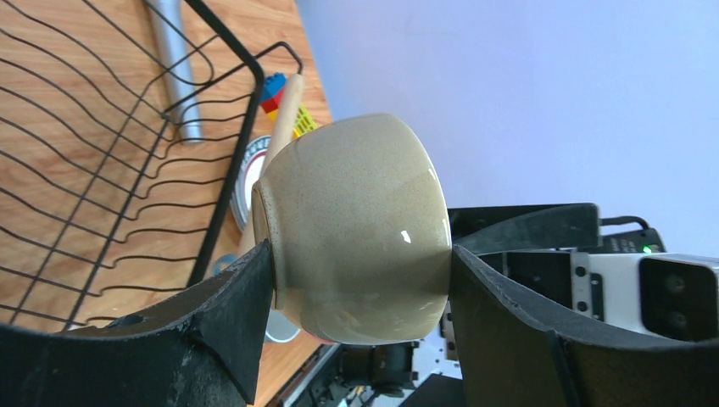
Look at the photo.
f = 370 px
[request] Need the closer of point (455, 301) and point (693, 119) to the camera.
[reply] Point (455, 301)
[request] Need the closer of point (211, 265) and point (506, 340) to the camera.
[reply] Point (506, 340)
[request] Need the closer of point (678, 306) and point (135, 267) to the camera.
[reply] Point (678, 306)
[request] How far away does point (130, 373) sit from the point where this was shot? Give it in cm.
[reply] About 5.5 cm
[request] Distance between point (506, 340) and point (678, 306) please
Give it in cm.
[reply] About 15.4 cm
